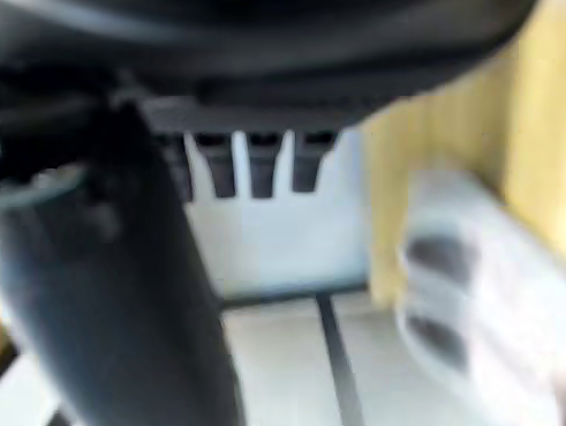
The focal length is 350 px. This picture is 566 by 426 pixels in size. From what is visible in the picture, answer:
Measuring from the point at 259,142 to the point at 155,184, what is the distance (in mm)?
93

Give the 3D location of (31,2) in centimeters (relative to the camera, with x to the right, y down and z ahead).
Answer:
(-3.0, -2.5, 3.8)

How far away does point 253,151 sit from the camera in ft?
0.508

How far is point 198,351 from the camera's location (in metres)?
0.072

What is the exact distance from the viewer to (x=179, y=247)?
2.52 inches

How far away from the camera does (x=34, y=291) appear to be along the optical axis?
0.053 m

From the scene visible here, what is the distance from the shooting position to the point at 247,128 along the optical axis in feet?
0.252

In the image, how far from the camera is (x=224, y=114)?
66mm

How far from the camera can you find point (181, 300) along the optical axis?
0.216 feet

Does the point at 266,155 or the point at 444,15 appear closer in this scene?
the point at 444,15

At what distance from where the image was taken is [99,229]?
0.053 metres

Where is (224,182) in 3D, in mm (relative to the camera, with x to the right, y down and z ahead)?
(-29, -15, 169)

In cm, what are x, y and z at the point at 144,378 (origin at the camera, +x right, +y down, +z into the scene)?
(-2.7, 3.2, 6.7)

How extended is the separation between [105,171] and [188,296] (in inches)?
1.12

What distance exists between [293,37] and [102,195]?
0.037 meters

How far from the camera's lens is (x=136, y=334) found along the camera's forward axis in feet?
0.203

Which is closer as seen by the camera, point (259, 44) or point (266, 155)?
point (259, 44)

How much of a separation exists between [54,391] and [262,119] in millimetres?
67
